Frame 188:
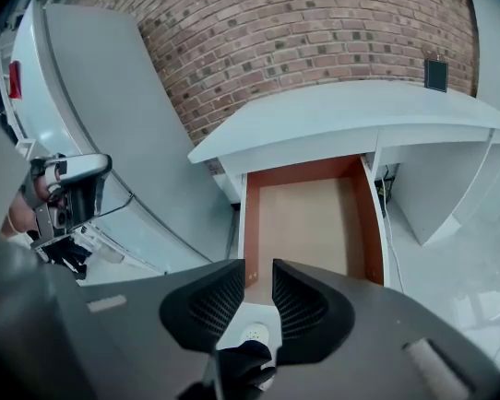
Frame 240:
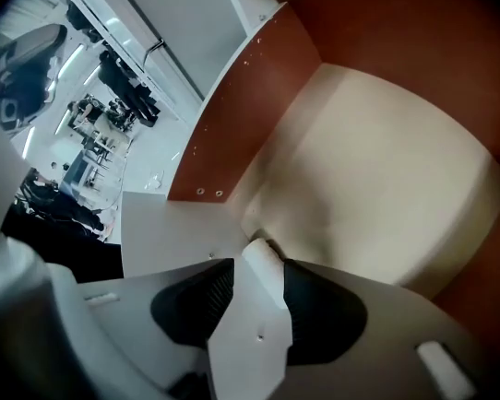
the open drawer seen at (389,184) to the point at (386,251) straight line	7 cm
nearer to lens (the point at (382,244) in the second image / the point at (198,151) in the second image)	the point at (382,244) in the second image
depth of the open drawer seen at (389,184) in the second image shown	10 cm
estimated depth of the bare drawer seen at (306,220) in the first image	35 cm
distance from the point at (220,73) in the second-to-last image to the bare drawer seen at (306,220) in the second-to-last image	77 cm
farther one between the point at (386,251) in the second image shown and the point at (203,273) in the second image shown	the point at (386,251) in the second image shown
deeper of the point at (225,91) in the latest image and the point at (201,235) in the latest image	the point at (201,235) in the latest image
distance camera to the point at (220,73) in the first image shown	54 cm
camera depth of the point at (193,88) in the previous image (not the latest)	60 cm
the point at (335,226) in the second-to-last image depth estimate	32 cm
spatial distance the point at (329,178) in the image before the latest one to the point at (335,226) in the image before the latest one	14 cm
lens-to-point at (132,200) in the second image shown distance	14 cm
